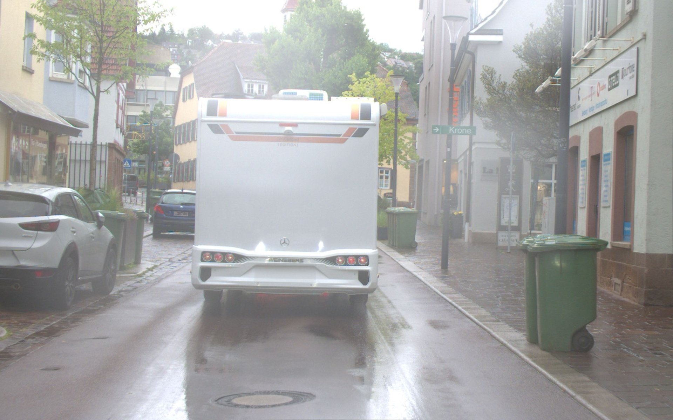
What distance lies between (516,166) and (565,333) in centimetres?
2268

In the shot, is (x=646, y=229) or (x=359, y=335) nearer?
(x=359, y=335)

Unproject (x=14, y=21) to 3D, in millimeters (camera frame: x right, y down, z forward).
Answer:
(-7775, -4454, 29206)

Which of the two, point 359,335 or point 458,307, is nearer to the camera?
point 359,335

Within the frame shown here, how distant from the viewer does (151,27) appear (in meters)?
22.2

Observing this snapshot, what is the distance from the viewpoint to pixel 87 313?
14.6 m

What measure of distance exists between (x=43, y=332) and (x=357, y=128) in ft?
14.0

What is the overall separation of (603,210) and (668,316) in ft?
16.7

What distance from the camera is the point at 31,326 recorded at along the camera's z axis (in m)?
13.1

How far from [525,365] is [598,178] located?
11395mm

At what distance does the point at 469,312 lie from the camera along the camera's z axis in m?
15.7

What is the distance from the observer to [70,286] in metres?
14.5

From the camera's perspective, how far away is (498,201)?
120 ft

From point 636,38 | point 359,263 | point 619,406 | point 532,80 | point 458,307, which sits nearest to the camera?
point 619,406

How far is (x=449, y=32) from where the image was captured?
53546 mm

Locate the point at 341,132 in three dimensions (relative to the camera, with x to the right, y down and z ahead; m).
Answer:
(0.09, -0.86, 14.19)

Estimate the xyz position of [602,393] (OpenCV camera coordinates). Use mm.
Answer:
(2025, 1409, 9069)

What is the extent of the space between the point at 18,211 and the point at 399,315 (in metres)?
4.74

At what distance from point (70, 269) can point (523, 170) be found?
21079mm

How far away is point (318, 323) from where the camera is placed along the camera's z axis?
14.1 metres

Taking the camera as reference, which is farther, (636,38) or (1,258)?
(636,38)

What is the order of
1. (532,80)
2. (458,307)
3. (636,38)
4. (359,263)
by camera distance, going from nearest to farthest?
1. (359,263)
2. (458,307)
3. (636,38)
4. (532,80)

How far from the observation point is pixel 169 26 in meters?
22.6
